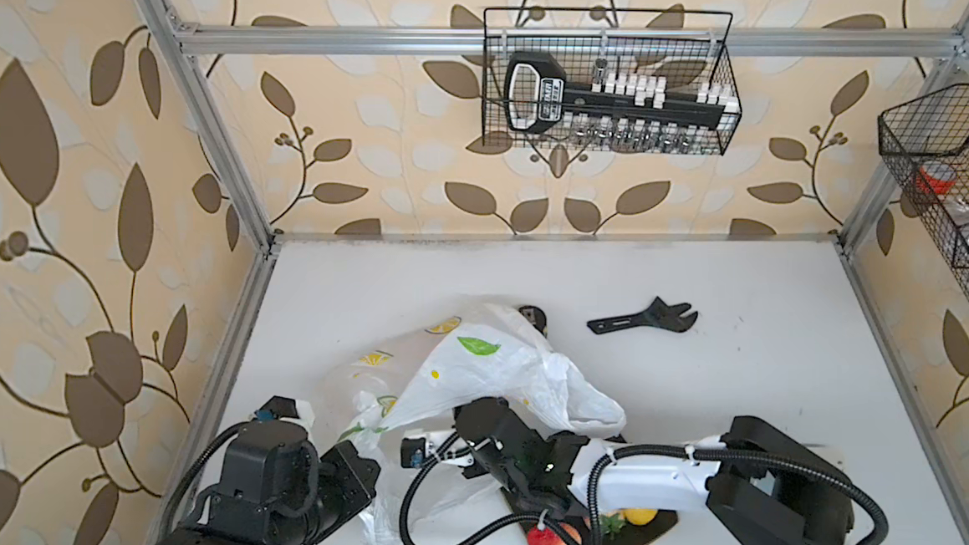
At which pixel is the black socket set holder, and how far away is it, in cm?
(539, 93), 85.6 cm
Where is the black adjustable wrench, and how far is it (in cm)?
(677, 318), 109.5 cm
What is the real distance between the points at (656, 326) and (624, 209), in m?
0.263
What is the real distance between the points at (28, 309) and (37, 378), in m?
0.085
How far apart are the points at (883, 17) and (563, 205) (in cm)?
59.2
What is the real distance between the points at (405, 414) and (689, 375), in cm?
54.3
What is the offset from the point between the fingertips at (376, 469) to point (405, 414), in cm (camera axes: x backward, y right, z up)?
-4.7, 2.5, 5.5
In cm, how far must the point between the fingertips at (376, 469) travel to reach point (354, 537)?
8.3
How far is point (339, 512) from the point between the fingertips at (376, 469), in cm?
11.0
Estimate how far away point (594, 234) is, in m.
1.273
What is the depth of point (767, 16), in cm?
92.1
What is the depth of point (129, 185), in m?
0.865
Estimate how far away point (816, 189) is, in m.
1.176
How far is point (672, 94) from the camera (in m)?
0.837
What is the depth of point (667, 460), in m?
0.570
